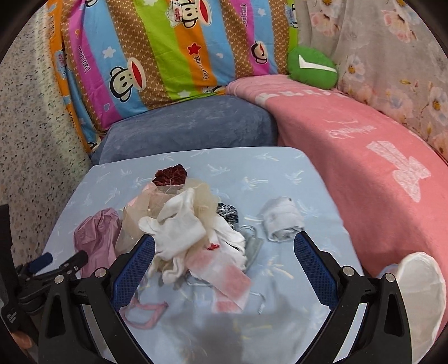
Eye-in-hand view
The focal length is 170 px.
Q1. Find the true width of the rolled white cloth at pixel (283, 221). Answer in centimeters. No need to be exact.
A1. 6

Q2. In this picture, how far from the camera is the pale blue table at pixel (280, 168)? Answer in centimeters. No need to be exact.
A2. 37

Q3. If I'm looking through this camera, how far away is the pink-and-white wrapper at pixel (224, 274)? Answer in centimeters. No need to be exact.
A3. 18

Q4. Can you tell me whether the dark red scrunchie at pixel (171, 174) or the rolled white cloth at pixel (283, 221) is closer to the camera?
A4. rolled white cloth

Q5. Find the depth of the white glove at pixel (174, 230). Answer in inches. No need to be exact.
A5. 8

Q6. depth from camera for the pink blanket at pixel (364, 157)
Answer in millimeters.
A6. 316

